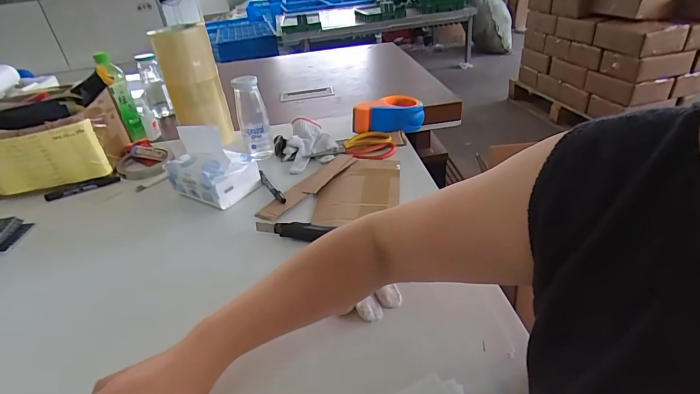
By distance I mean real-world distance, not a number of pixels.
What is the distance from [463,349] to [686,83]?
2274mm

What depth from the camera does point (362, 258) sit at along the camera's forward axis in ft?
1.303

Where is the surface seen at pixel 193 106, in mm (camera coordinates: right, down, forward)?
(-334, -194, 850)

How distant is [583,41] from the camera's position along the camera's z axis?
7.115ft

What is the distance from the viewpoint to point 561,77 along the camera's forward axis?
2.339 meters

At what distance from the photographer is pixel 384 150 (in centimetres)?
79.7

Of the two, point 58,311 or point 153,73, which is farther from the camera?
point 153,73

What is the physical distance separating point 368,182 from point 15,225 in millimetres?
614

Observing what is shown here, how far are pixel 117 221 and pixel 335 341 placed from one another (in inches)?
18.87

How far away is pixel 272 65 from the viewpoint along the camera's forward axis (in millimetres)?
1514

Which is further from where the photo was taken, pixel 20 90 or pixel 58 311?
pixel 20 90

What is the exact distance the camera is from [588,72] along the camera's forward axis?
215.9 cm

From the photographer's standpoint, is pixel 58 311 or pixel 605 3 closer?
pixel 58 311

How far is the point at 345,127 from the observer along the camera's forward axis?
937 mm

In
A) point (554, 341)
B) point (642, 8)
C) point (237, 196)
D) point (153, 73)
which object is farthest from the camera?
point (642, 8)

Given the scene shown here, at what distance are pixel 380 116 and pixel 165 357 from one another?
0.632 m

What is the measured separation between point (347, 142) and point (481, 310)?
47.7 centimetres

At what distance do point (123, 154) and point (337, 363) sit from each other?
0.700 metres

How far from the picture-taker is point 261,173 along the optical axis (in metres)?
0.757

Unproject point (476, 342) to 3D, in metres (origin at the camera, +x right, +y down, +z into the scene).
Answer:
(0.135, 0.155, 0.424)

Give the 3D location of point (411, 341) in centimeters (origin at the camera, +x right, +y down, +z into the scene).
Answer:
(6.8, 15.8, 43.5)

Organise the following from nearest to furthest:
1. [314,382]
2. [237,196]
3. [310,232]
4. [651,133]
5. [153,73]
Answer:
[651,133]
[314,382]
[310,232]
[237,196]
[153,73]

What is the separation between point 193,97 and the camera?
83.7cm
